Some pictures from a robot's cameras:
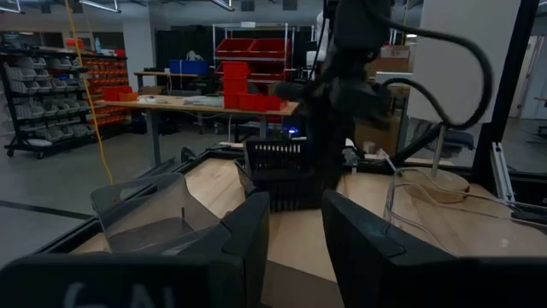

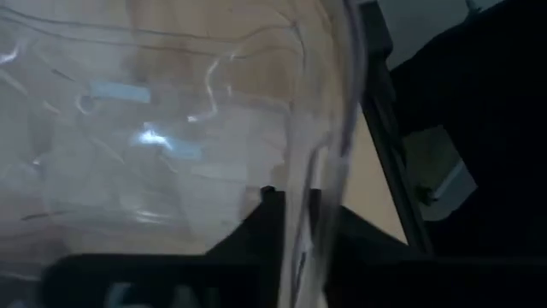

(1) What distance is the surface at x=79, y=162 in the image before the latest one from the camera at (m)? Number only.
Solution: 3.15
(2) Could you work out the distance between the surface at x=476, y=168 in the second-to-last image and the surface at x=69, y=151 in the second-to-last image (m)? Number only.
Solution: 4.28
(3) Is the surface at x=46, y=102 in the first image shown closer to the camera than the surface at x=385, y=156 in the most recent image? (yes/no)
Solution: No.
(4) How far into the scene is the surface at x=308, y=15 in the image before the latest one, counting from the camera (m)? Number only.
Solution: 4.66
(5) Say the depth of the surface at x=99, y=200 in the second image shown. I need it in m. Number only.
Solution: 0.28
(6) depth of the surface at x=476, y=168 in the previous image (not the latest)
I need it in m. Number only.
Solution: 0.67
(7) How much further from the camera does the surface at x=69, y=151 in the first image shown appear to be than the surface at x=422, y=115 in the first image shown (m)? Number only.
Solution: 2.97
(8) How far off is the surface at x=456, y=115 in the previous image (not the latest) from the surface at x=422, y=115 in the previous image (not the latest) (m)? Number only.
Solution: 0.06
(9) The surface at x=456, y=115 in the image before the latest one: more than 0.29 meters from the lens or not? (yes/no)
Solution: Yes.
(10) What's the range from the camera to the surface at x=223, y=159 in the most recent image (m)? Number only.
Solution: 0.28
